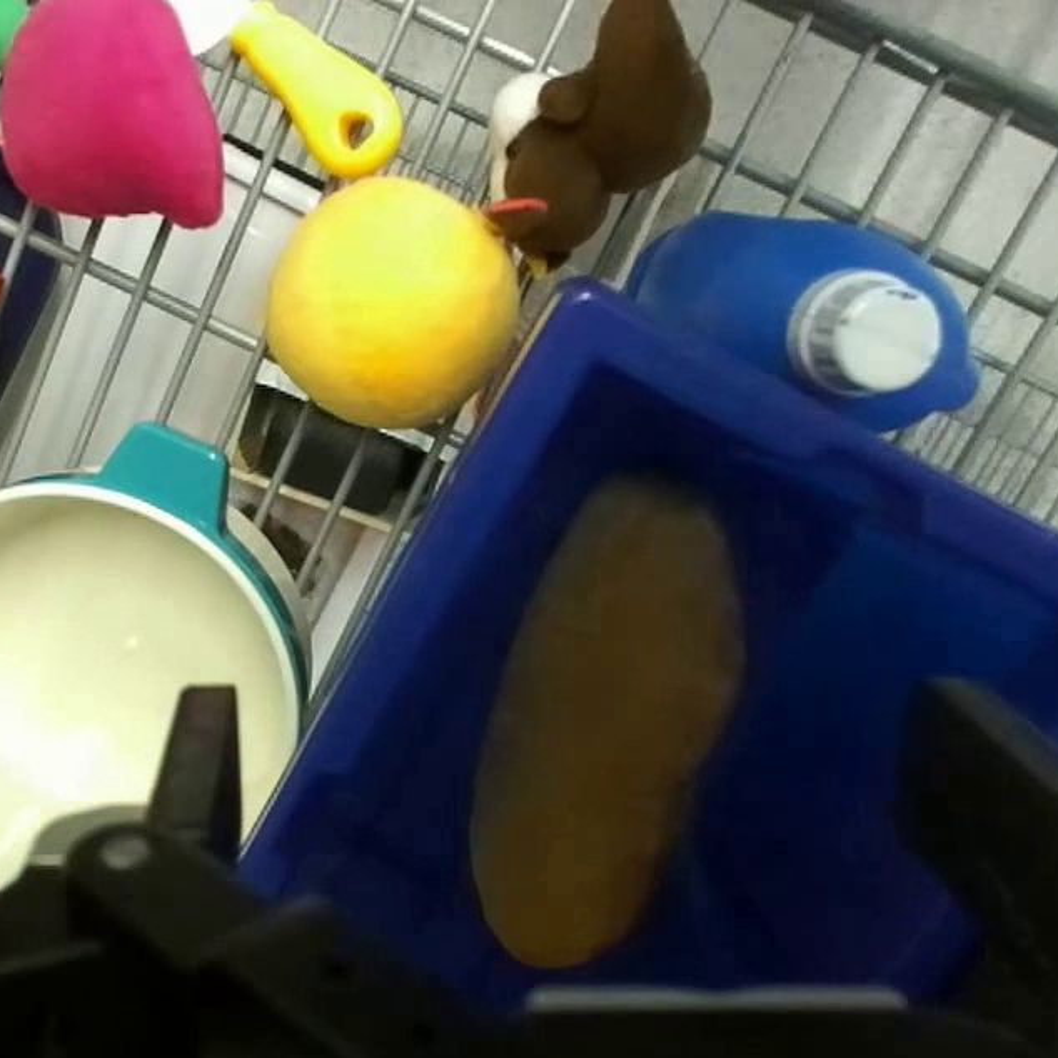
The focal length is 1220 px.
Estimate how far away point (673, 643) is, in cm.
31.2
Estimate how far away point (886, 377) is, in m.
0.23
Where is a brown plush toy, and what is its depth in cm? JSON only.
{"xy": [601, 127], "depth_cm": 30.8}
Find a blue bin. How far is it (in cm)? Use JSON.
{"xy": [905, 586], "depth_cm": 32.1}
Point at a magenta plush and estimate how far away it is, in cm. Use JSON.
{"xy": [104, 110], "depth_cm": 31.7}
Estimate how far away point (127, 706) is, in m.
0.41
